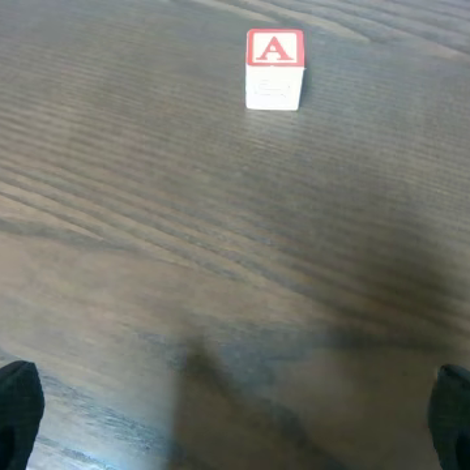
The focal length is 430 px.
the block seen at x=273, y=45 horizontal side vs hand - Right.
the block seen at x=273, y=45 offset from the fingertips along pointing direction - 6.8 inches.
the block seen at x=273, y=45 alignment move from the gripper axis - Right 0.9 inches / up 2.5 inches.
